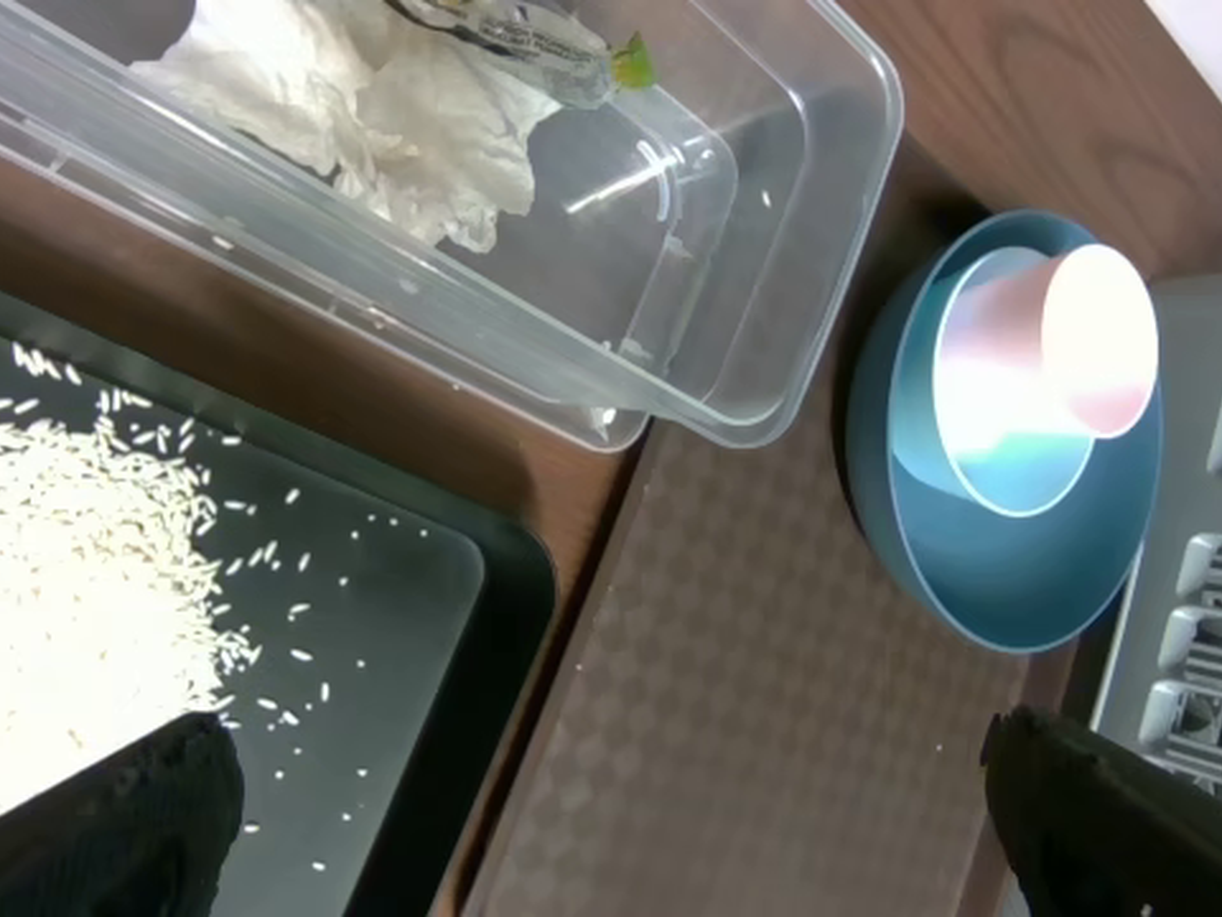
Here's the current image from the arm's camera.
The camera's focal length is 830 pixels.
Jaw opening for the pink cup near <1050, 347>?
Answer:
I'd estimate 91 millimeters.
